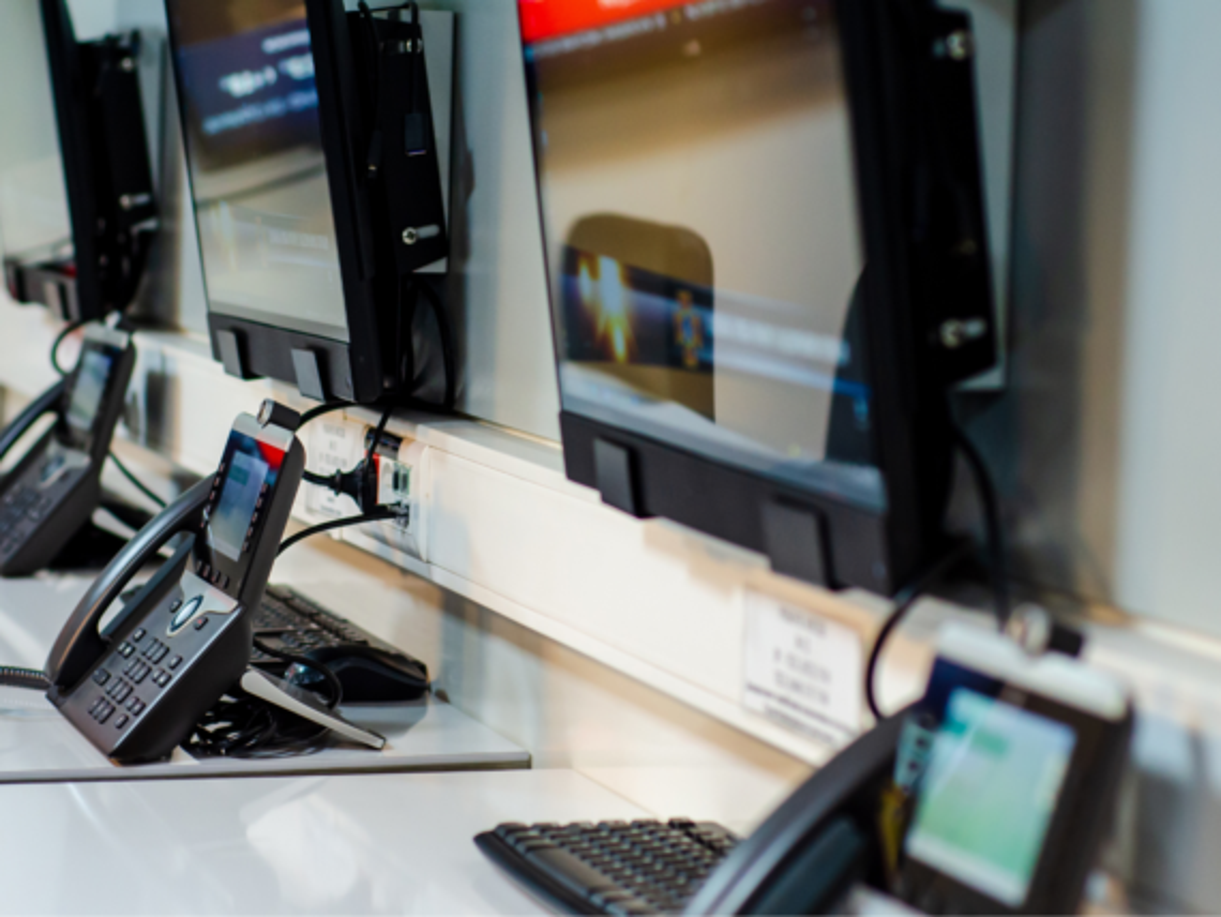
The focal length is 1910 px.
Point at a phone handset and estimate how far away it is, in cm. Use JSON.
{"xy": [116, 581], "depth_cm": 134.8}
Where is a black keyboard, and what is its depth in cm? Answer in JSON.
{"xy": [335, 650], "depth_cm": 138.1}
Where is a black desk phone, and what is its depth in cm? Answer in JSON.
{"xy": [183, 603], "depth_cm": 131.7}
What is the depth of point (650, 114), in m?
1.082
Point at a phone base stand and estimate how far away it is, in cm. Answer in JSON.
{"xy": [307, 708], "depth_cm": 126.7}
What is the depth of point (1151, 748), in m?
0.953
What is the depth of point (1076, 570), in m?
1.030
